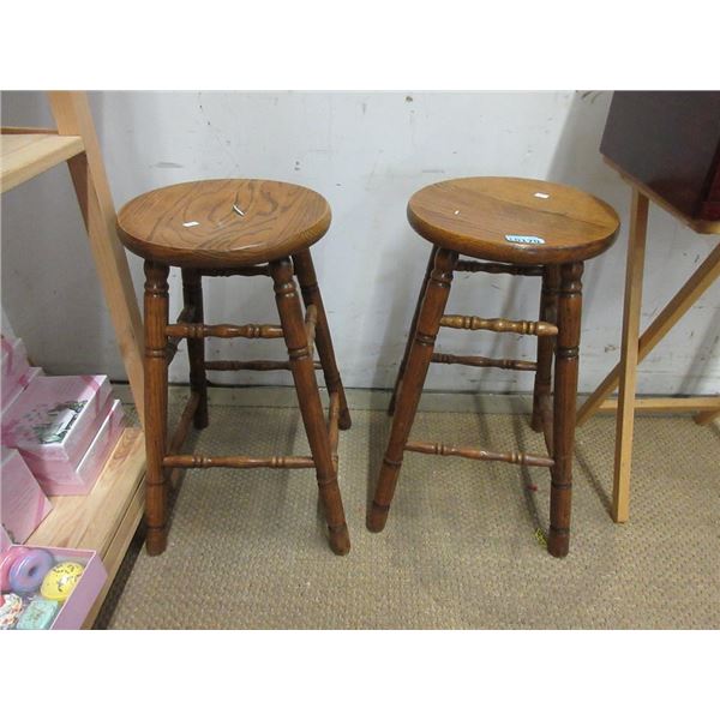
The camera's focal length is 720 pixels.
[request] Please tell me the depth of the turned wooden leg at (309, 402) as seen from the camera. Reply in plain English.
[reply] The turned wooden leg at (309, 402) sits 43.6 inches from the camera.
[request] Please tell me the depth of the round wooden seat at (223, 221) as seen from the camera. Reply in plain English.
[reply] The round wooden seat at (223, 221) sits 41.1 inches from the camera.
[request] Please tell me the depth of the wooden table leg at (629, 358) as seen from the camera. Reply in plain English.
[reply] The wooden table leg at (629, 358) sits 50.3 inches from the camera.
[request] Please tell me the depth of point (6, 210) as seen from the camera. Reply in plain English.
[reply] Point (6, 210) sits 55.3 inches from the camera.
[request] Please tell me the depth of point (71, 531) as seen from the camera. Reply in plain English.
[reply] Point (71, 531) sits 44.8 inches from the camera.
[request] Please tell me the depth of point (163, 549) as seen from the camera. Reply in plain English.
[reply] Point (163, 549) sits 49.1 inches from the camera.
